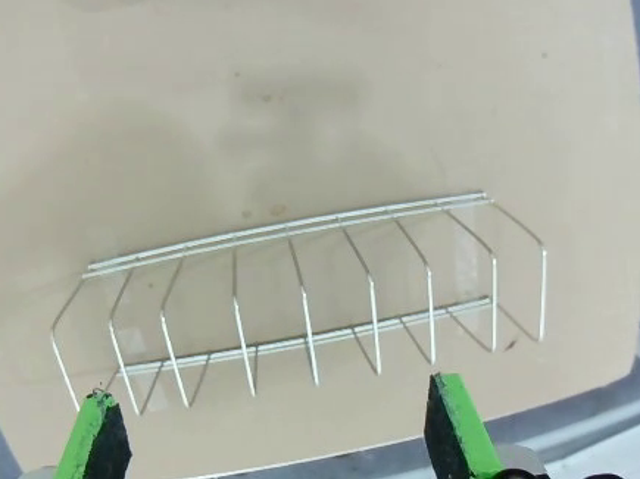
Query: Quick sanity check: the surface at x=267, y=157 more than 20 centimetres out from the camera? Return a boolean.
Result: True
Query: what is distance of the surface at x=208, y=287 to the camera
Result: 38.4 centimetres.
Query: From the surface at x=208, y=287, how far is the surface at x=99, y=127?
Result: 14.0 centimetres.
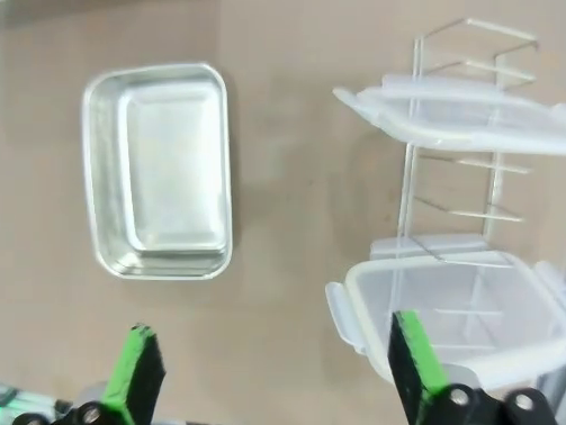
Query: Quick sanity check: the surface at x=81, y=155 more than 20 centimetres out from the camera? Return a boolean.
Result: True
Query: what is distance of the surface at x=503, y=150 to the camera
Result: 19.8 centimetres.
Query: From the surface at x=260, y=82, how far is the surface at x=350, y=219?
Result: 15.3 centimetres.
